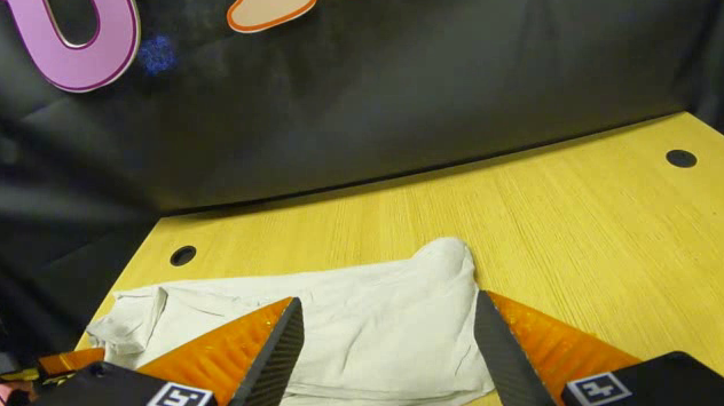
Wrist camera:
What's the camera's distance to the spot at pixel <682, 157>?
approximately 43.9cm
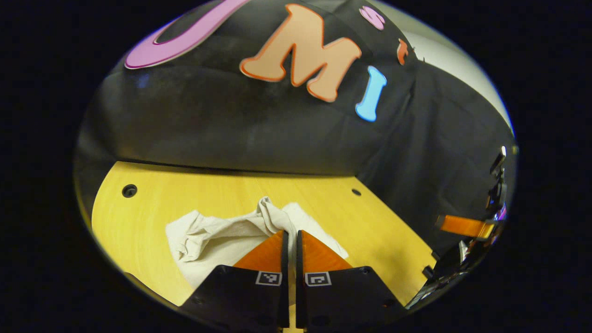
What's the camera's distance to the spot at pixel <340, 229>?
approximately 39.5cm
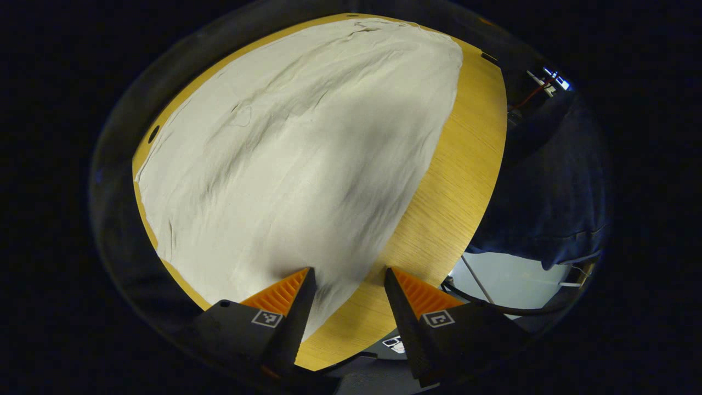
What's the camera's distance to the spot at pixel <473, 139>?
approximately 11.3cm
